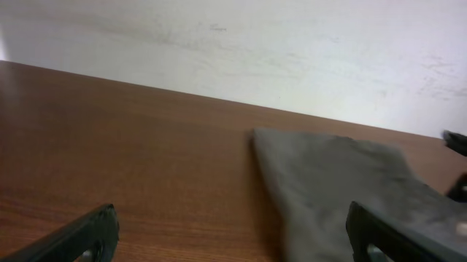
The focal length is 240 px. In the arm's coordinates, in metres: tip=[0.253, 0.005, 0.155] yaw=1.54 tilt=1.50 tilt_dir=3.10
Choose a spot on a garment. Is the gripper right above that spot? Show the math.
Garment: pixel (343, 190)
Going straight down, the gripper lands: below the picture
Error right in the picture ~ 0.211 m
Error up in the picture ~ 0.220 m
Picture right, in the arm's axes = (cos(yaw), sin(yaw)) = (cos(1.54), sin(1.54)) = (0.031, 1.000)
Picture up, in the arm's axes = (-sin(yaw), cos(yaw)) = (-1.000, 0.031)
Move = error right * picture right + error up * picture up = 0.211 * (0.031, 1.000) + 0.220 * (-1.000, 0.031) = (-0.213, 0.218) m
Target = tip + move = (0.253, 0.005) + (-0.213, 0.218) = (0.040, 0.223) m
Length of the move = sqrt((-0.213)**2 + 0.218**2) = 0.305 m
Lined up (within 0.02 m)? 0.305 >= 0.02, so no
